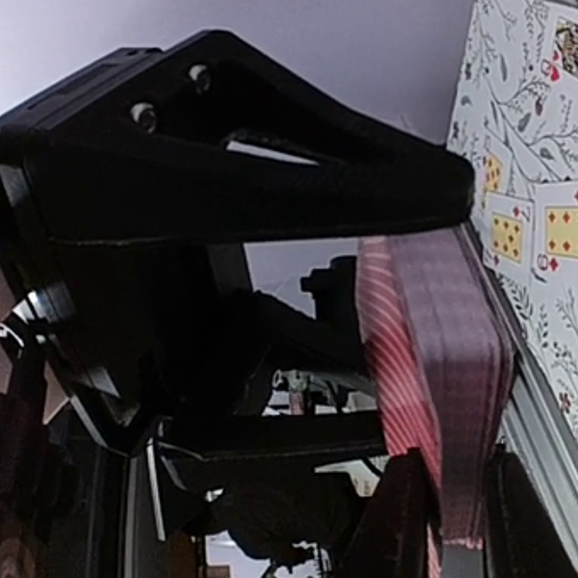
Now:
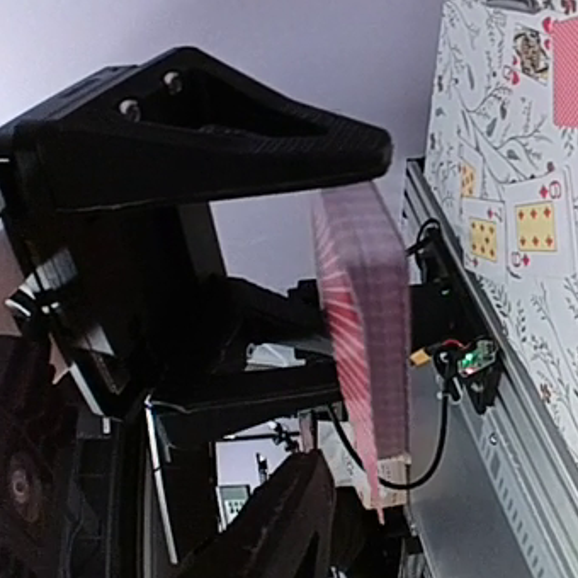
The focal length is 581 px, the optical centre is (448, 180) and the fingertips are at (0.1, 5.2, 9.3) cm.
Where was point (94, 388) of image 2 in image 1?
[96, 419]
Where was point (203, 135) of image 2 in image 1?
[237, 155]
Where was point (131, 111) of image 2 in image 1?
[145, 118]
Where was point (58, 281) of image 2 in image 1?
[54, 314]
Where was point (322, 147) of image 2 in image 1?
[392, 182]
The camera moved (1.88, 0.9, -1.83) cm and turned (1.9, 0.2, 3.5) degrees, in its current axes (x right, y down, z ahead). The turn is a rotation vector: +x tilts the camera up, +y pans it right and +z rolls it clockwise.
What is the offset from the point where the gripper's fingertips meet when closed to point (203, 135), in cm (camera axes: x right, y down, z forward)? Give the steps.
In image 1: (237, 155)
Lens distortion: too large to triangulate
Estimated depth ≈ 12.2 cm
Right of the camera ≈ -5.5 cm
Down from the camera ≈ -1.0 cm
Offset = (right, down, depth) − fingertips = (-5.5, -1.0, 12.2) − (0.1, 5.2, 9.3) = (-5.6, -6.2, 2.9) cm
Between the fingers? no
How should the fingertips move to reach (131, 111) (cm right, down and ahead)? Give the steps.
In image 1: (145, 118)
Lens distortion: too large to triangulate
Estimated depth ≈ 12.6 cm
Right of the camera ≈ -7.7 cm
Down from the camera ≈ -1.7 cm
Offset = (right, down, depth) − fingertips = (-7.7, -1.7, 12.6) − (0.1, 5.2, 9.3) = (-7.8, -6.9, 3.3) cm
Between the fingers? no
